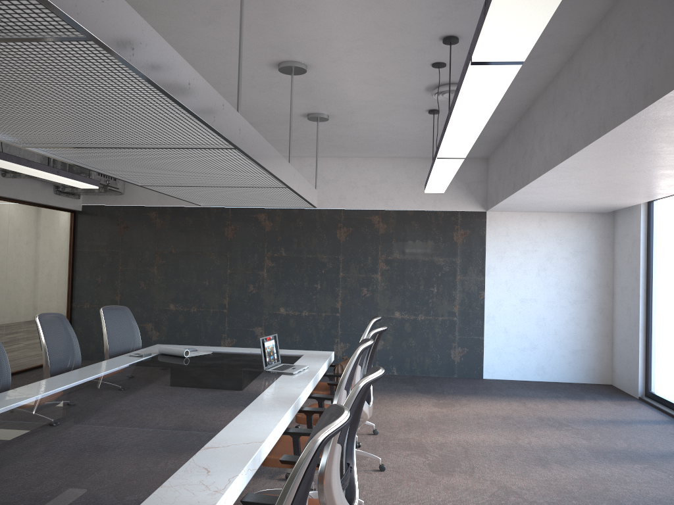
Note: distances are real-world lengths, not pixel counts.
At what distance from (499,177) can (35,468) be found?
6.70 metres

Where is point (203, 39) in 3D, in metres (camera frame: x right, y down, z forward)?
(-1.03, -1.64, 4.51)

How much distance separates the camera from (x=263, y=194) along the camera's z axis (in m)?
5.68

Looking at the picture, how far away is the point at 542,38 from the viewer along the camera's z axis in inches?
169

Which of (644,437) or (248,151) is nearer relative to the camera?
(248,151)

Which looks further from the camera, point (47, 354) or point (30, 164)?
point (30, 164)

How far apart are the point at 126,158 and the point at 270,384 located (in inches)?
74.2

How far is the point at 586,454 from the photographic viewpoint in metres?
5.24

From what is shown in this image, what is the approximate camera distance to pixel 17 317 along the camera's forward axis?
26.9 ft

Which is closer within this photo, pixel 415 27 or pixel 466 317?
pixel 415 27

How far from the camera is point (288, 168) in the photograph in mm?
4878

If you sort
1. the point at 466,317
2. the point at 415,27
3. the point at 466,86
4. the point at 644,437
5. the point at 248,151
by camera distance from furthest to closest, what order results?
1. the point at 466,317
2. the point at 644,437
3. the point at 415,27
4. the point at 248,151
5. the point at 466,86

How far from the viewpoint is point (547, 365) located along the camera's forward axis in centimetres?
874

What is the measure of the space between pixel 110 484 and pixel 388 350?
695 centimetres

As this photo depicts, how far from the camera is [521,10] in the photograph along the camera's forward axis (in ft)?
6.10

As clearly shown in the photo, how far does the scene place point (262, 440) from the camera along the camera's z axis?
2888 mm

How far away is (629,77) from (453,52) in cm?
153

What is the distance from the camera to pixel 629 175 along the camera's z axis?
539cm

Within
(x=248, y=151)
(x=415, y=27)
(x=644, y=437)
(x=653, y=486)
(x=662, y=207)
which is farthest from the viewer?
(x=662, y=207)

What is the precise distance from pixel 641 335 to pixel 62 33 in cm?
785

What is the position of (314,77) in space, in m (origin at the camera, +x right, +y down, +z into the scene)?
(-0.20, -1.60, 5.34)

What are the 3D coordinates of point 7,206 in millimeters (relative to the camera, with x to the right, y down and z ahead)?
(-4479, -622, 7935)

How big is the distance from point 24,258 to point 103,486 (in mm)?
7065
